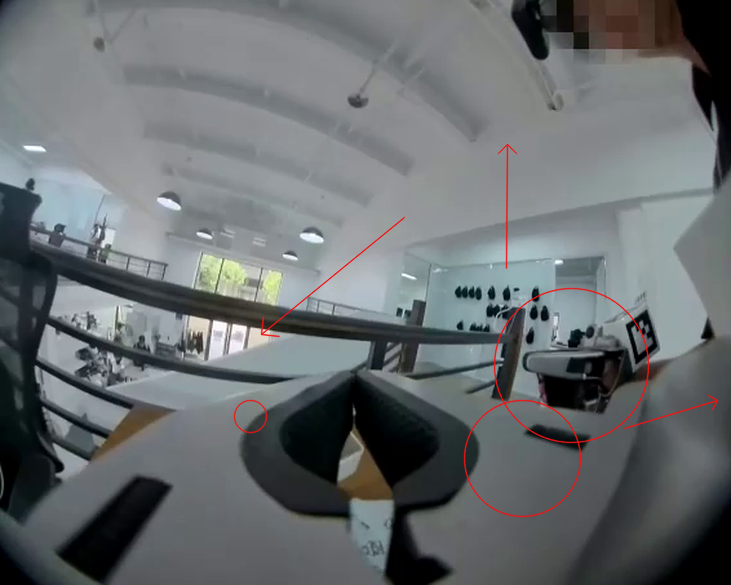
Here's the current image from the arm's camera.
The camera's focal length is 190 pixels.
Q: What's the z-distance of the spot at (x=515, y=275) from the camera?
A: Roughly 10.9 ft
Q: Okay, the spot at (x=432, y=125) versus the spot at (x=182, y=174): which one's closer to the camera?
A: The spot at (x=432, y=125)
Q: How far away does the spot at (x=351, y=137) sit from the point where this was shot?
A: Roughly 9.0 ft
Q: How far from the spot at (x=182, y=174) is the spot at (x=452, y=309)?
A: Roughly 24.9 ft
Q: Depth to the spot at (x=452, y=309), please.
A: Roughly 14.6 ft
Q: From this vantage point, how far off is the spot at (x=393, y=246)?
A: Roughly 11.8 ft
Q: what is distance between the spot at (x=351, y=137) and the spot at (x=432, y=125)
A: Roughly 4.4 ft
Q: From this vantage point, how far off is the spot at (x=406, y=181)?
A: Roughly 11.7 ft
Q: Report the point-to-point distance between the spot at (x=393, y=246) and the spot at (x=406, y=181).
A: Roughly 4.6 ft
